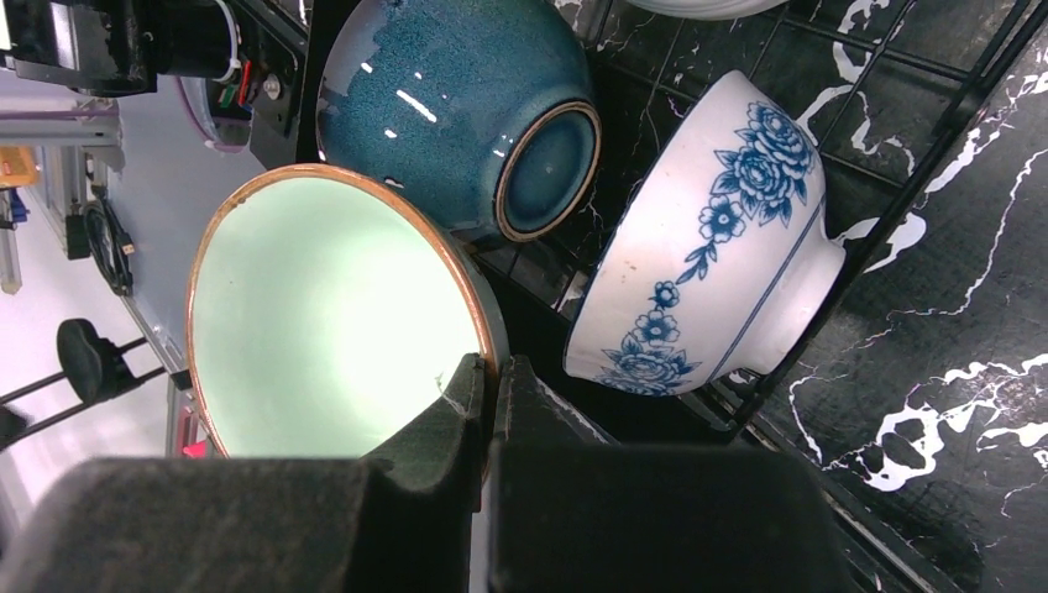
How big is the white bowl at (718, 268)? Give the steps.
Real size: about 9.2 cm
Edge pixels: (639, 393), (801, 130)
Apparent size = sqrt((801 - 639)^2 + (393 - 130)^2) = 309 px
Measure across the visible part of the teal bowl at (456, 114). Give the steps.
Real size: about 10.5 cm
Edge pixels: (318, 121), (598, 121)
Apparent size = 598 - 318 = 280 px
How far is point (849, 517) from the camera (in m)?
0.240
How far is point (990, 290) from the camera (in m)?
0.192
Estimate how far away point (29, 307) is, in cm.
194.7
